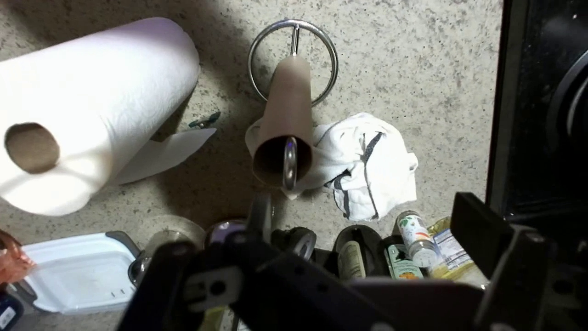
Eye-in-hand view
the spot at pixel 478,42 range from camera:
49 cm.
relative depth the spot at pixel 173,90 wrt the spot at pixel 375,302:
31 cm.
estimated depth of the spot at pixel 240,268:
11 cm.
the spot at pixel 115,102 depth value:
27 cm.
viewer distance to the spot at pixel 452,19:
48 cm.
